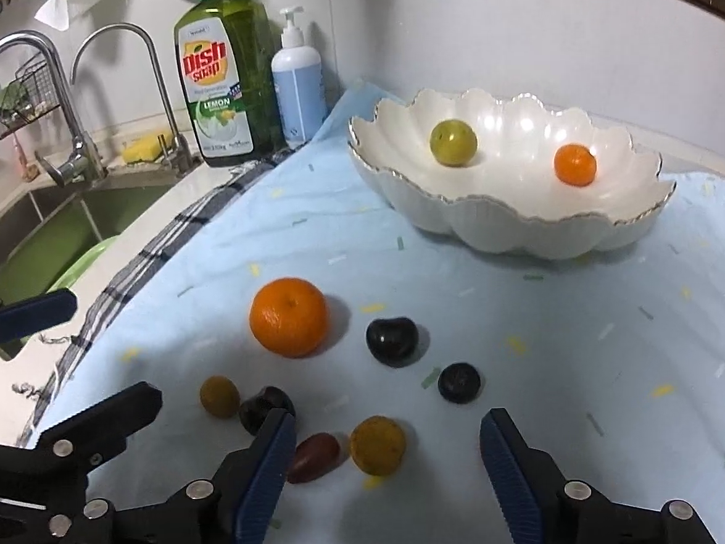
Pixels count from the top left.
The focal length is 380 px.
In top-left-origin pixel coordinates, would checking whether the y of the green fruit at <452, 139> exceeds the y of the blueberry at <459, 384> return true?

no

Suppose a fan blew on the white scalloped bowl at <504, 217> from the side that faces the centre of the picture. Which way would it get pushed, right or left?

right

Drag the white scalloped bowl at <504, 217> horizontally toward the nearest side edge of the frame. Which of its sides is at the front, right or left?

right

If the camera's view of one object were obstructed by the other after lining them up, which would be getting obstructed, the green fruit at <452, 139> or the blueberry?

the green fruit

Which would hide a smaller part of the camera image when carried close to the lens, the green fruit at <452, 139> or the blueberry?

the blueberry

